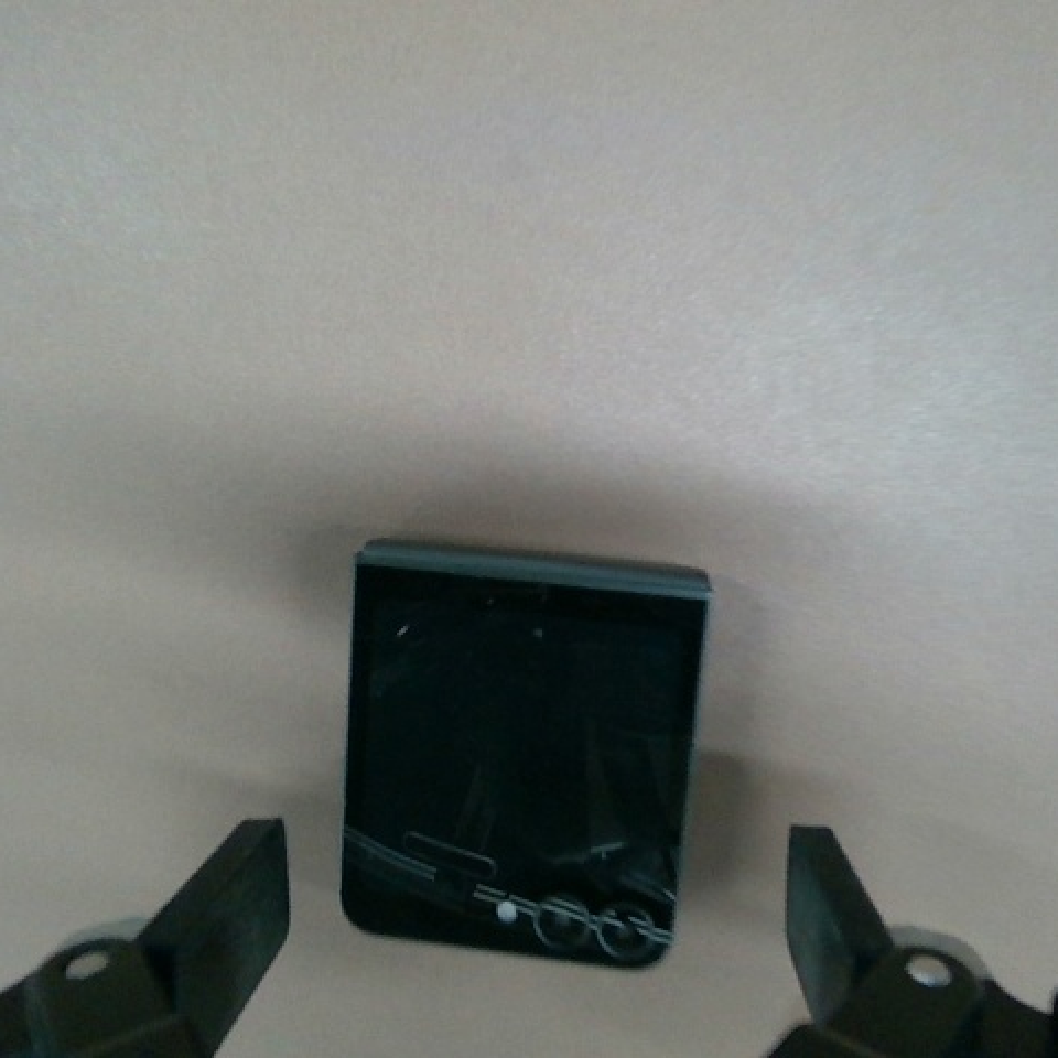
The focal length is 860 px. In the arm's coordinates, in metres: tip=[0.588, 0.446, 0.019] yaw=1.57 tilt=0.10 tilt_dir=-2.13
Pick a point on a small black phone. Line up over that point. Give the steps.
Small black phone: at (523, 684)
Spot straight below the gripper: (550, 824)
Gap right in the image: about -0.005 m
Gap up in the image: about 0.029 m
Image right, in the arm's axes = (cos(yaw), sin(yaw)) = (cos(1.57), sin(1.57)) = (0.001, 1.000)
Image up, in the arm's axes = (-sin(yaw), cos(yaw)) = (-1.000, 0.001)
Move = gap right * image right + gap up * image up = -0.005 * (0.001, 1.000) + 0.029 * (-1.000, 0.001) = (-0.029, -0.005) m
New position = tip + move = (0.588, 0.446) + (-0.029, -0.005) = (0.559, 0.441) m
Distance to move = sqrt((-0.029)^2 + (-0.005)^2) = 0.029 m
Lined up before moving (within 0.02 m)? 0.029 >= 0.02, so no
